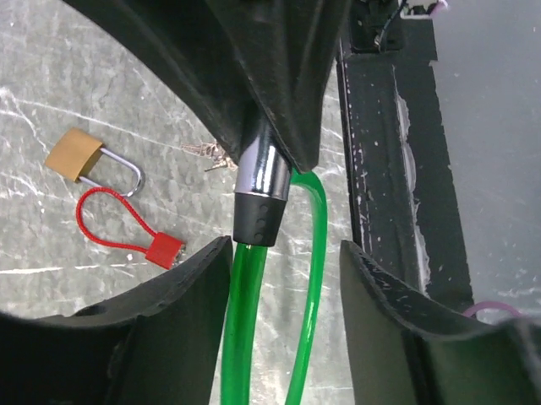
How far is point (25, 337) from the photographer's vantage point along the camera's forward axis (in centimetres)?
4.3

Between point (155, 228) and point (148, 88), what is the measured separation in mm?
186

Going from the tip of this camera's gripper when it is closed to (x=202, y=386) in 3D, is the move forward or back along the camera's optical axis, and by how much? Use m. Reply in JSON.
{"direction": "back", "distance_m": 0.043}

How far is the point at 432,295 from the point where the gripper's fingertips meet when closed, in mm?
305

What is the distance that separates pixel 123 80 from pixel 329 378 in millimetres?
441

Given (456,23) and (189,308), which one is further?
(456,23)

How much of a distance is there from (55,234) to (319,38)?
0.432m

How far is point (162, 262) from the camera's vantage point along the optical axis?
40.6 centimetres

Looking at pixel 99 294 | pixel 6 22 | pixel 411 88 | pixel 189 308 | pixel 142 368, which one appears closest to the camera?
pixel 142 368

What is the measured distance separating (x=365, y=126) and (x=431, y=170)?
0.317 ft

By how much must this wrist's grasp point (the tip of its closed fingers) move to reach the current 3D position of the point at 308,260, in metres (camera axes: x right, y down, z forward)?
(0.038, 0.047, 0.263)

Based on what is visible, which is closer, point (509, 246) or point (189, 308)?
point (189, 308)

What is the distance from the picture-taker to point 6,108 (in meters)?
0.491

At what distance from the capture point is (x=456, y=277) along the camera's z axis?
0.390m

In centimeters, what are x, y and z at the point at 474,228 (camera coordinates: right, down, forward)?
(23.7, 3.0, 40.3)

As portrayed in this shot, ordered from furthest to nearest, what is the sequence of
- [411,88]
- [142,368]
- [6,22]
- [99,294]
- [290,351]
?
[6,22]
[411,88]
[99,294]
[290,351]
[142,368]

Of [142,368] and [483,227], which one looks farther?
[483,227]

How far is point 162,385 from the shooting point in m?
0.077

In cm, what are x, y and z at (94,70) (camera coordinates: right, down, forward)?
(-22.9, -17.3, 49.7)

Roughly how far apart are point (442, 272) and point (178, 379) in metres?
0.376

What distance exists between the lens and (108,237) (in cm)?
43.7

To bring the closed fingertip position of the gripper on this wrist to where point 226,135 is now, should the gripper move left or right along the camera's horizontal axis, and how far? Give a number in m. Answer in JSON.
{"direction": "left", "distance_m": 0.023}

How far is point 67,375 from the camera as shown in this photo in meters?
0.051

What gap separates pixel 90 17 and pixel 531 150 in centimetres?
49.0

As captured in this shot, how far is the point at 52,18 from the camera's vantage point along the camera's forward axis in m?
0.523

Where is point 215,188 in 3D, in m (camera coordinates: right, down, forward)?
(-0.063, -0.017, 0.442)

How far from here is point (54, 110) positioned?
1.592ft
